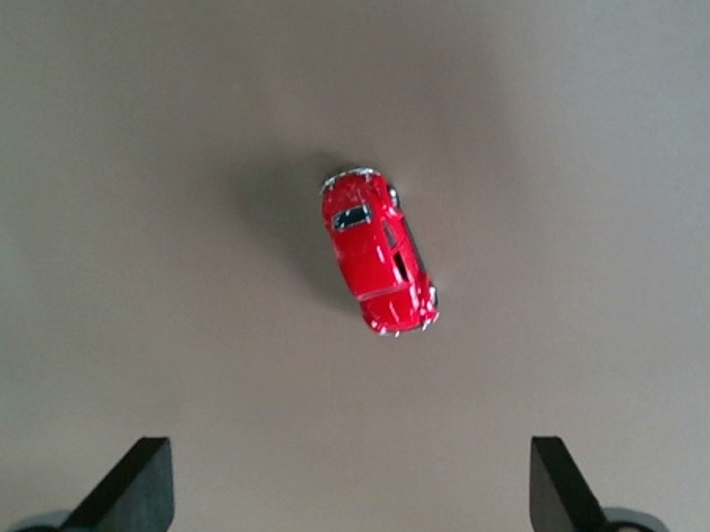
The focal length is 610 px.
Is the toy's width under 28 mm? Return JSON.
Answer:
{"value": false}
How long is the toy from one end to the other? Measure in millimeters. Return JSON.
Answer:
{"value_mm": 106}
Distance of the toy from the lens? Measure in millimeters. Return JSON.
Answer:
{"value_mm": 350}
